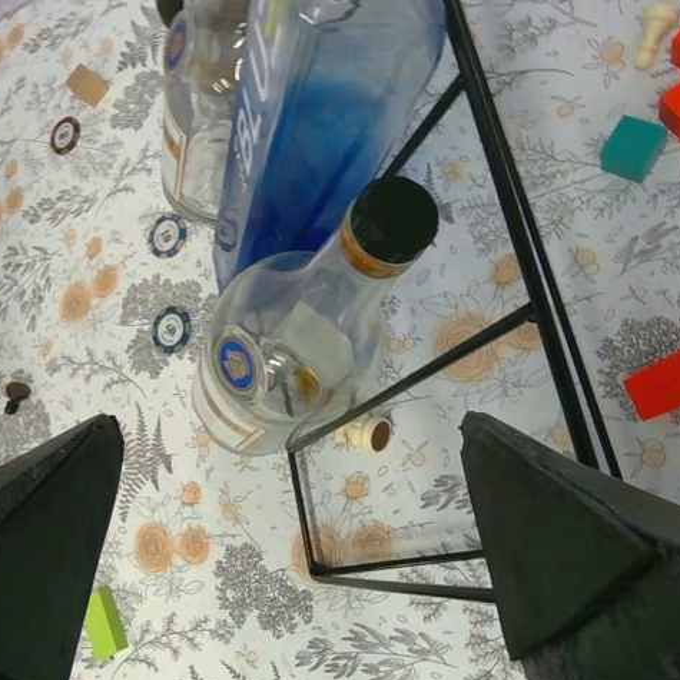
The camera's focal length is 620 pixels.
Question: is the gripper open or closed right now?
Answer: open

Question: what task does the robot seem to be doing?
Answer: likely handling bottles at a wire rack

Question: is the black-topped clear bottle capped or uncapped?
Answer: capped

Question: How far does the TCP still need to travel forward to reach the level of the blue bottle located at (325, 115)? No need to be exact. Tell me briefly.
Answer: Looks like 145 mm.

